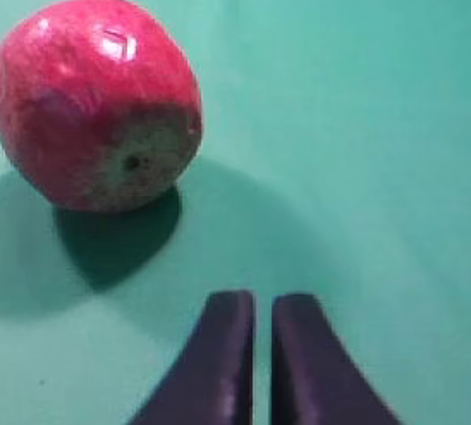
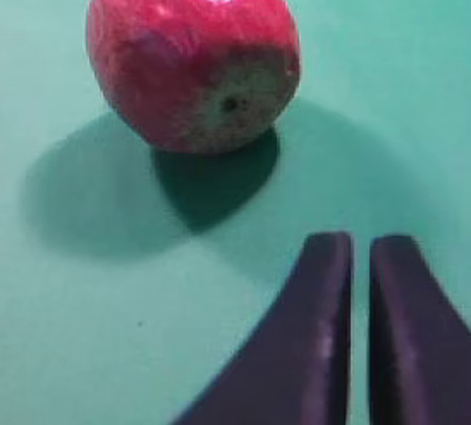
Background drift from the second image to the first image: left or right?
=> left
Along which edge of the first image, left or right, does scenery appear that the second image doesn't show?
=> right
